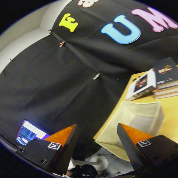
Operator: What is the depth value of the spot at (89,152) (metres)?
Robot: Roughly 0.77 m
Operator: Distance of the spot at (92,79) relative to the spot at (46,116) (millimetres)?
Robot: Roughly 767 mm
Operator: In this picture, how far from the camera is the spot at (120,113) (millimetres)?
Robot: Roughly 361 mm
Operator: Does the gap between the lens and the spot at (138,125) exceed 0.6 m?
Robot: No
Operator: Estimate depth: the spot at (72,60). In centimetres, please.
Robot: Roughly 101 cm
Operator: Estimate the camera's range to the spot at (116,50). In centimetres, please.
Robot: Roughly 69 cm
